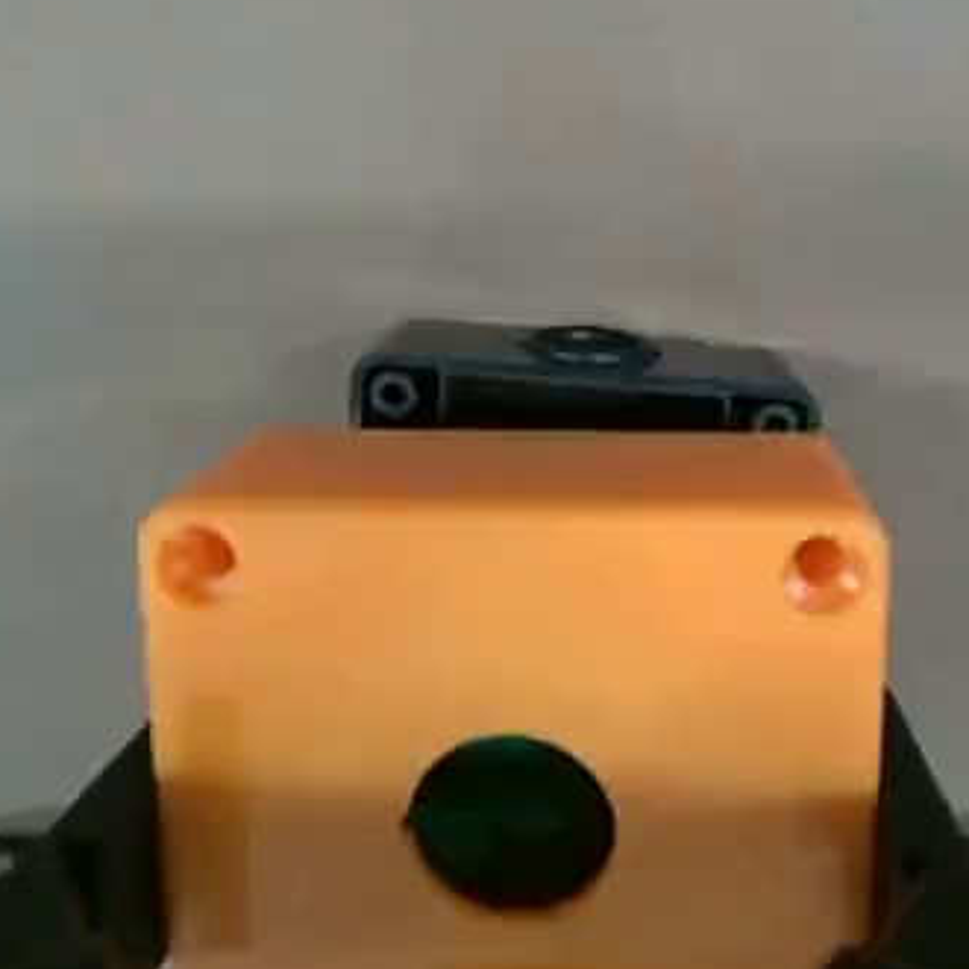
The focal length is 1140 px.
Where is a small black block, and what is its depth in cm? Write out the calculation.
Pixel: (582, 386)
Endpoints: (353, 373), (800, 383)
Size in pixels = √((800 - 353)² + (383 - 373)²) = 447 px
Real size ≈ 6.6 cm
Distance = focal length × real size / size in pixels = 1140 × 6.6 / 447 = 16.8 cm
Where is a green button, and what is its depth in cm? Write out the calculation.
Pixel: (506, 823)
Endpoints: (443, 754), (580, 891)
Size in pixels = √((580 - 443)² + (891 - 754)²) = 194 px
Real size ≈ 2.0 cm
Distance = focal length × real size / size in pixels = 1140 × 2.0 / 194 = 11.8 cm
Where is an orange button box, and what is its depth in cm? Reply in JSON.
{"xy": [506, 591], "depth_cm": 11.3}
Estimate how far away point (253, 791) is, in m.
0.117
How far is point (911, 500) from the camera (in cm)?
20.2
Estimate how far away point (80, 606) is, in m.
0.208
